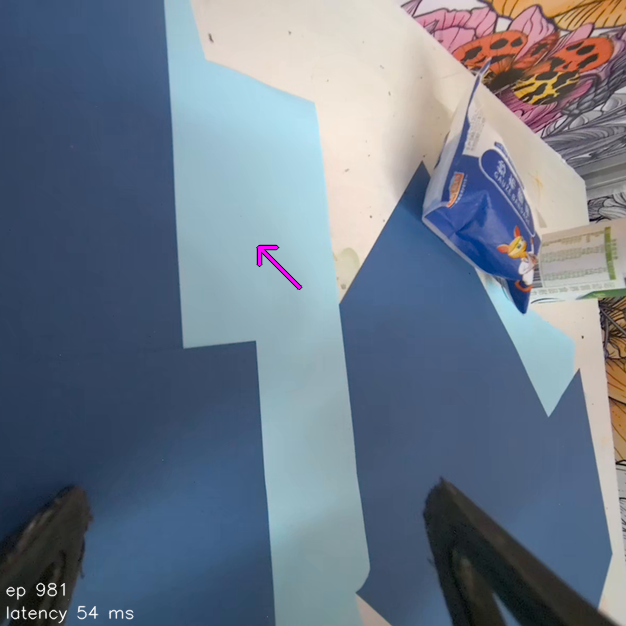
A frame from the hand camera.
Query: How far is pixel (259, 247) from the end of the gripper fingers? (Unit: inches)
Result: 3.4 inches
